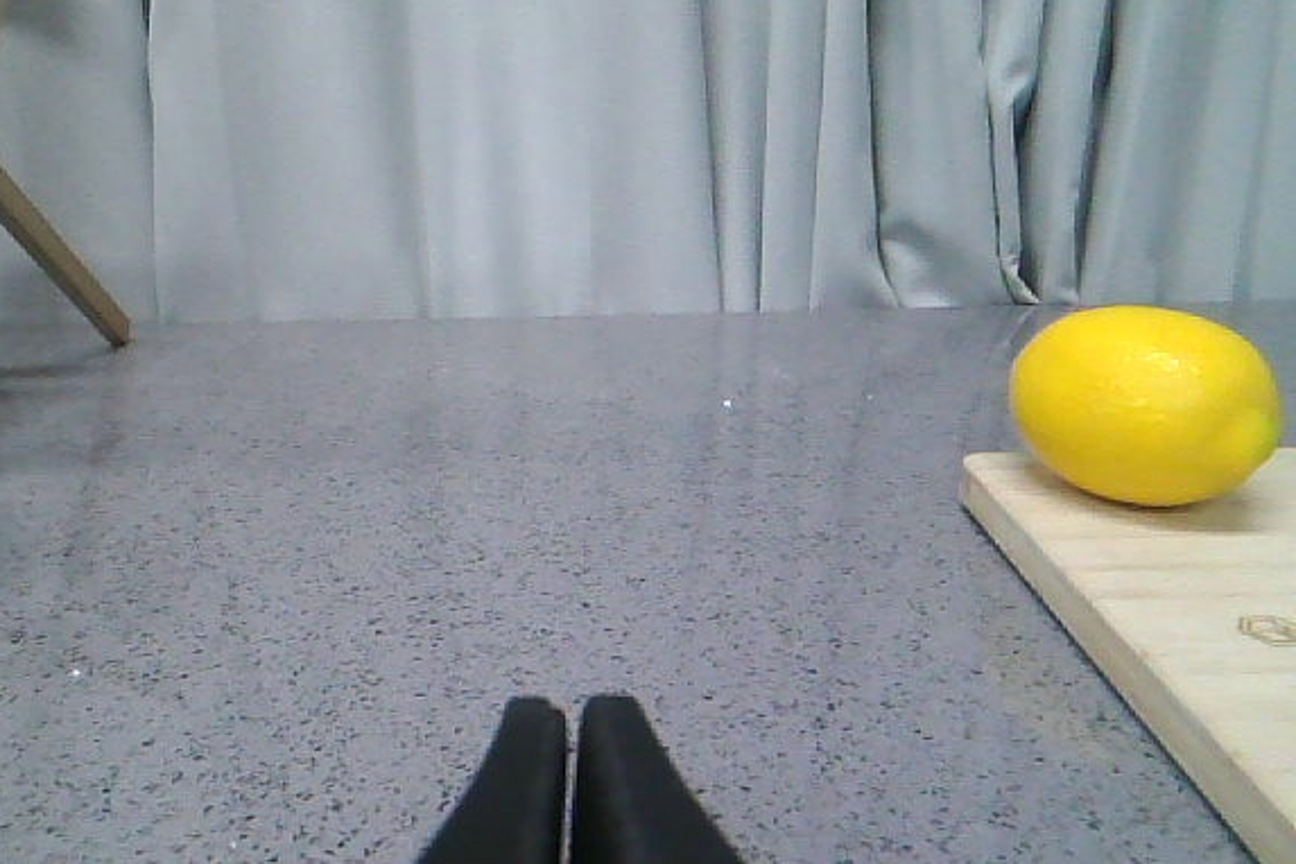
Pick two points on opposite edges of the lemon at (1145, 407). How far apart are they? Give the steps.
Actual span ≈ 6.5 cm
Opposite edges: (1145, 306), (1145, 505)
Span in the image = 505 − 306 = 199 px
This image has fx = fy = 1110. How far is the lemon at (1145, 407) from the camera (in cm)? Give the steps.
Distance = focal length × actual span ÷ span in the image = 1110 × 6.5 ÷ 199 = 36.3 cm
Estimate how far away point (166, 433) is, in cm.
53.7
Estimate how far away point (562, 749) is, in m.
0.100
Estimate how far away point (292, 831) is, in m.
0.261
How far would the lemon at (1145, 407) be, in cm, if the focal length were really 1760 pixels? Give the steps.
Distance = focal length × actual span ÷ span in the image = 1760 × 6.5 ÷ 199 = 57.5 cm
